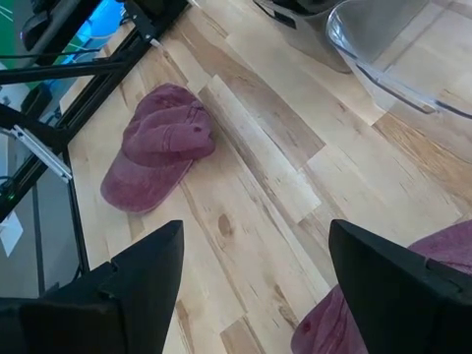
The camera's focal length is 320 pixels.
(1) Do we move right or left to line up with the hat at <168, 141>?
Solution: left
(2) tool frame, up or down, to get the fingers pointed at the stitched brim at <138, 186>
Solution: down
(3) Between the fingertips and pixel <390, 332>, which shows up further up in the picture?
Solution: the fingertips
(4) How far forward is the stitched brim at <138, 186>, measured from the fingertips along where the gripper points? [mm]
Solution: 329 millimetres
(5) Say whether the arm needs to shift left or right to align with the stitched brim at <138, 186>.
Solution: left
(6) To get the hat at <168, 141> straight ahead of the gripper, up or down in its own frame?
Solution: down
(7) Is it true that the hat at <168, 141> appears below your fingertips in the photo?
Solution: no
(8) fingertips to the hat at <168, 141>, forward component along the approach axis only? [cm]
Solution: 31.0 centimetres
